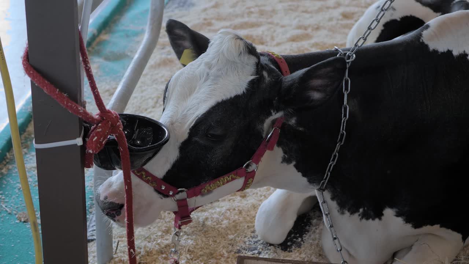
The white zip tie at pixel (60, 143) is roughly 0.01 meters across.
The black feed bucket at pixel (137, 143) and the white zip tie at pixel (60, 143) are 0.22 meters apart.
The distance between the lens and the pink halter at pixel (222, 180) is 1.59 meters.
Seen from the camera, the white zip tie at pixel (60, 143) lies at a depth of 1.26 meters.
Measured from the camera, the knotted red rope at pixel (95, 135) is 1.26 meters away.
